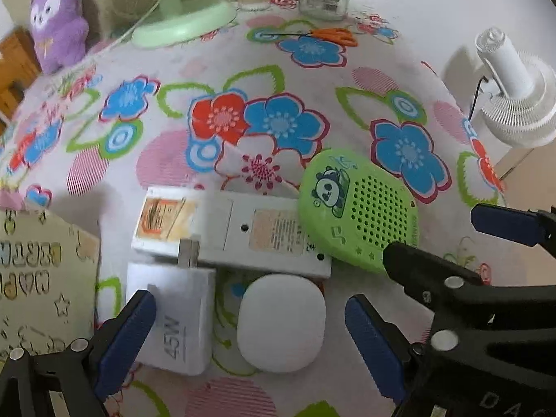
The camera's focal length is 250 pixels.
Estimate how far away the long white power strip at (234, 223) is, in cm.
15.1
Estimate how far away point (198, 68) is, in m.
0.24
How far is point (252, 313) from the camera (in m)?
0.13
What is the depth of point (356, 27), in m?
0.27
